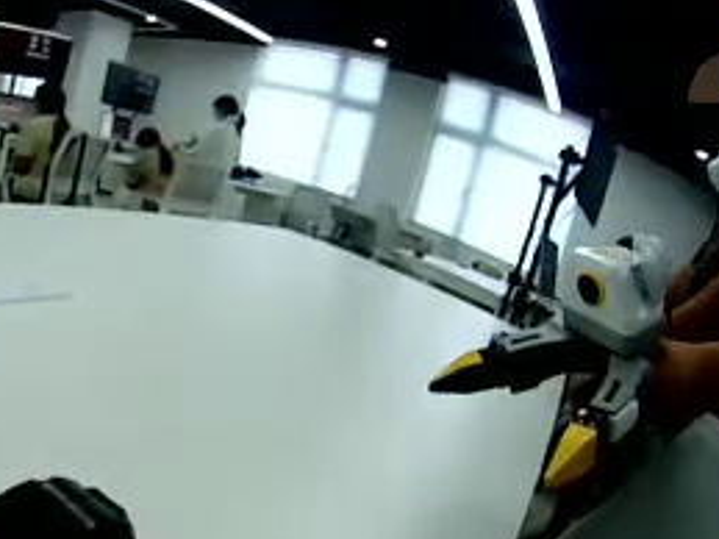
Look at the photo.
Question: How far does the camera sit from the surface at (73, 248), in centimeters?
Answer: approx. 90.1 cm

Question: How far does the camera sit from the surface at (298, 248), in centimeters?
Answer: approx. 172.4 cm

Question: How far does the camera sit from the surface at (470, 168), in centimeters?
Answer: approx. 629.9 cm

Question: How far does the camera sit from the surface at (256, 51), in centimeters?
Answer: approx. 689.6 cm

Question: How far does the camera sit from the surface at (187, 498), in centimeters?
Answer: approx. 35.3 cm

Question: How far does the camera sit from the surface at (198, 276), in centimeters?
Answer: approx. 98.2 cm

